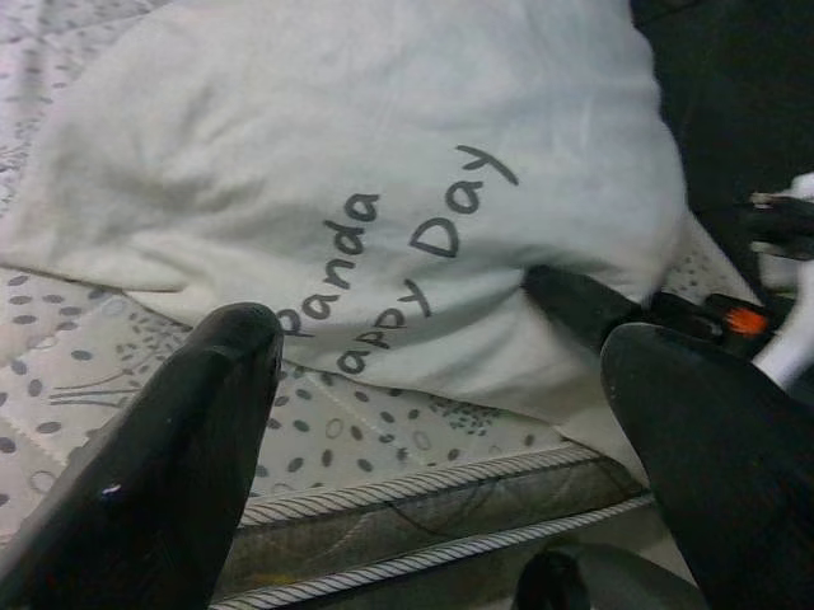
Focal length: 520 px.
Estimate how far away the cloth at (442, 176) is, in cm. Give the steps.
Real size ≈ 29.8 cm
Edges: (82, 76), (675, 241)
Apparent size = √((675 - 82)² + (241 - 76)²) = 616 px
Distance = focal length × real size / apparent size = 520 × 29.8 / 616 = 25.2 cm
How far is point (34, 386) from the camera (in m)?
0.227
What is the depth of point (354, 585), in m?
0.286
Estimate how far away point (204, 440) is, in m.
0.066
